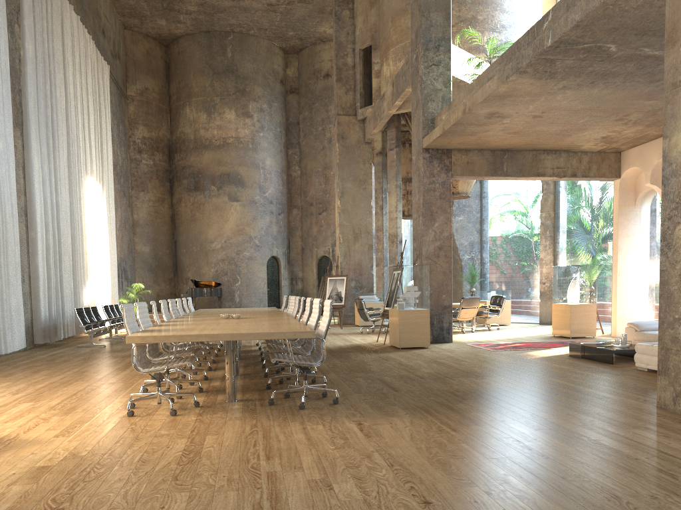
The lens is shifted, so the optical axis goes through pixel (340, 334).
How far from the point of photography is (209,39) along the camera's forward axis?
23.5 m

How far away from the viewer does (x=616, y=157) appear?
12096 mm

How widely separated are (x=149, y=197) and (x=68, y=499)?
74.8ft

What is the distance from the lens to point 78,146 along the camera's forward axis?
15.5 metres

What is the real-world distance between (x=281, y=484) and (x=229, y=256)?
21.6 m

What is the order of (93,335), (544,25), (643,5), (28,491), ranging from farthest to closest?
1. (93,335)
2. (544,25)
3. (643,5)
4. (28,491)

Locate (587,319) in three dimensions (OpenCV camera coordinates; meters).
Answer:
(5.18, -0.30, 12.26)

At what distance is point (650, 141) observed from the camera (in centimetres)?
1119

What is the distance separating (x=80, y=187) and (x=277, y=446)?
13.9 metres

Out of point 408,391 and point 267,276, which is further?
point 267,276

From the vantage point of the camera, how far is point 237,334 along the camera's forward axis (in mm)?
5051

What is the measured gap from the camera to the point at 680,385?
16.4 feet

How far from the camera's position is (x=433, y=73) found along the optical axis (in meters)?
11.4

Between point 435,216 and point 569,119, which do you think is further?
point 435,216

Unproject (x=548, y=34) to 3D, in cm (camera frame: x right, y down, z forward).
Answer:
(237, -342, 665)

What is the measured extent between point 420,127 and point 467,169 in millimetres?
1227

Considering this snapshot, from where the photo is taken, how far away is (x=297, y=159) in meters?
26.2

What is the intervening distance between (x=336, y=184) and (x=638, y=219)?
363 inches

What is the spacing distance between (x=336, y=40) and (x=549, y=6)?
20.3 feet

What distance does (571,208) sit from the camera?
3451 centimetres

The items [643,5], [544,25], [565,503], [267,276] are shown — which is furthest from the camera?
[267,276]

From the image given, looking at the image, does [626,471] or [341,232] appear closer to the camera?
[626,471]

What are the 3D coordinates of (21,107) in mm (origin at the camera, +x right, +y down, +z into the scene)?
(-6611, -4692, 12116)
